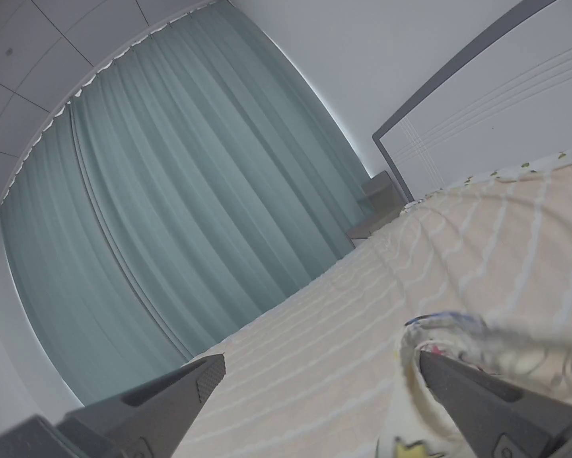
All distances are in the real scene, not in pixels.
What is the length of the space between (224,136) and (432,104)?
117.8cm

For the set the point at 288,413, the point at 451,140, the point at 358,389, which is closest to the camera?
the point at 358,389

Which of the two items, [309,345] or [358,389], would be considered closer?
[358,389]

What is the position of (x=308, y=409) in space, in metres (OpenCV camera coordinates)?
(0.028, 0.297, 0.264)

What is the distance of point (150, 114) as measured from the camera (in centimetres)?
128.7

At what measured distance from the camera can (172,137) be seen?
1.286m

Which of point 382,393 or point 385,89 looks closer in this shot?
point 382,393

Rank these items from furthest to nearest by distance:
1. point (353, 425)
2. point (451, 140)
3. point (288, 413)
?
point (451, 140) → point (288, 413) → point (353, 425)

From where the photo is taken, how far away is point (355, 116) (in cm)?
109.6

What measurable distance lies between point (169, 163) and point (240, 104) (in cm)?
61.1

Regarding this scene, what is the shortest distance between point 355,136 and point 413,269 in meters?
1.066

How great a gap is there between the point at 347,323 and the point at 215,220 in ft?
3.482

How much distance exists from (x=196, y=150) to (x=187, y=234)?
0.541 m

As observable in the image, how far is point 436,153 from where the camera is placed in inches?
27.15

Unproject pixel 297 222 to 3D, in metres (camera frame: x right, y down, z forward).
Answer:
(0.071, -0.042, 1.314)

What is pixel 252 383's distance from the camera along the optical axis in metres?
0.439

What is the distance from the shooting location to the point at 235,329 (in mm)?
1260

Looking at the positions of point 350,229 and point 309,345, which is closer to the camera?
point 309,345

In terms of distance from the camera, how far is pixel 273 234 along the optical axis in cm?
129.5

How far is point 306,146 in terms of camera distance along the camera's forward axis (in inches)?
53.44

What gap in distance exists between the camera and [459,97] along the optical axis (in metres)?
0.463

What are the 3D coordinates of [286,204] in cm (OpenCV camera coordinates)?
(0.0, -15.2, 131.3)

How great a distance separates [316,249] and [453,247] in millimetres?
1011
